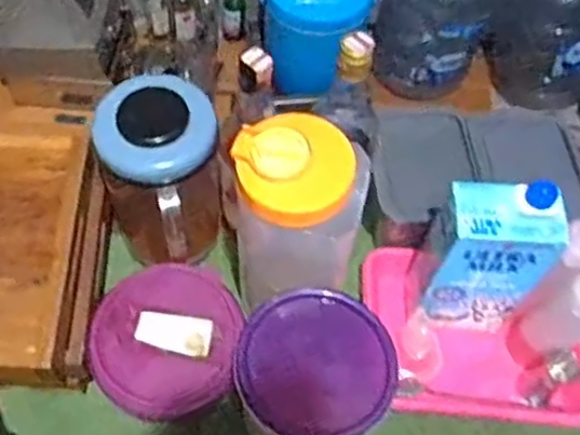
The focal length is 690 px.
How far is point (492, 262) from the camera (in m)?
0.636
